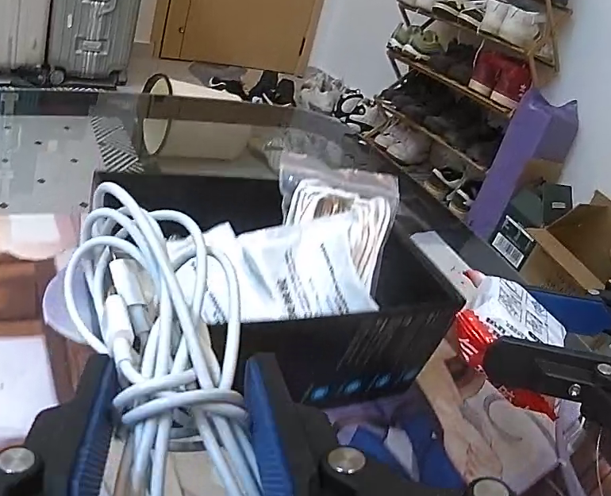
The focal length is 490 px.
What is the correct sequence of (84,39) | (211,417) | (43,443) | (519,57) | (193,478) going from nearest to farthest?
(43,443), (211,417), (193,478), (519,57), (84,39)

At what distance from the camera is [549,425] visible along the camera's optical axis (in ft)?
1.00

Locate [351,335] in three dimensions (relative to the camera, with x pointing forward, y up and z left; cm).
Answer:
(21.7, -3.9, -2.2)

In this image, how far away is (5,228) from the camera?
0.918ft

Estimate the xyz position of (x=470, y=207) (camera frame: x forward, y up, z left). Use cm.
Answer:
(162.2, 13.4, -57.7)

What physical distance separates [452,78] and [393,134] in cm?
42.1

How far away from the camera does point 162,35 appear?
2235 millimetres

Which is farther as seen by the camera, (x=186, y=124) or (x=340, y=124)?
(x=340, y=124)

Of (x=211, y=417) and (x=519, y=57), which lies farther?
(x=519, y=57)

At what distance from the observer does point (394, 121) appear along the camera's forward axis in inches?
80.80

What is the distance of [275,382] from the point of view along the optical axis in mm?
108

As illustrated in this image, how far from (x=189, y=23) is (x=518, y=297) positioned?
8.083ft

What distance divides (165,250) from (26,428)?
0.13m

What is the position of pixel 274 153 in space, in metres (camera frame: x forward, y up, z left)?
(0.558, 0.109, 0.034)

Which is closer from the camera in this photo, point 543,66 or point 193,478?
point 193,478

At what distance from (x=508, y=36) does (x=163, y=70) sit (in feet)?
5.13

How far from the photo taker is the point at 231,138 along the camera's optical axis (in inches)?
21.96

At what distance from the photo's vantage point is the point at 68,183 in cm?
36.3

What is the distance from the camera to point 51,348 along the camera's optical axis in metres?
0.22

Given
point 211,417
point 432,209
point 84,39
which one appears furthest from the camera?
point 84,39

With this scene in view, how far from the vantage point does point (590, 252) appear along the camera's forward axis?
131.1 centimetres

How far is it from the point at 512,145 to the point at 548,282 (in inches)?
17.33

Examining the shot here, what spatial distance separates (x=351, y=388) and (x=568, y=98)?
1663mm
